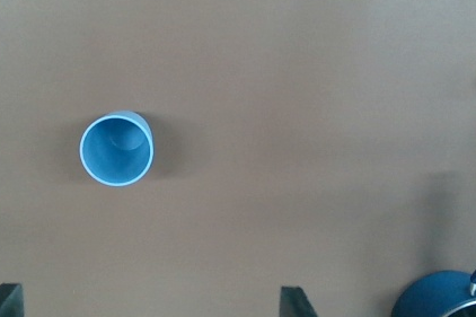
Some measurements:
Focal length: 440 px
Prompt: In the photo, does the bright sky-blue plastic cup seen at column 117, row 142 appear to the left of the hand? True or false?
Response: True

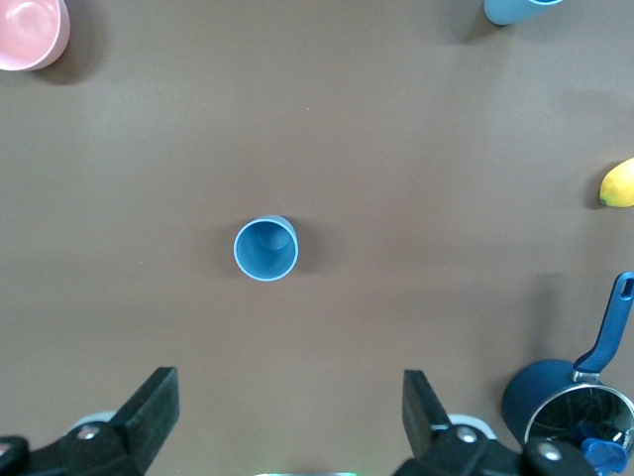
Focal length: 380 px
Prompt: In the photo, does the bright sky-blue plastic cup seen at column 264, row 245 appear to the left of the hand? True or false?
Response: True

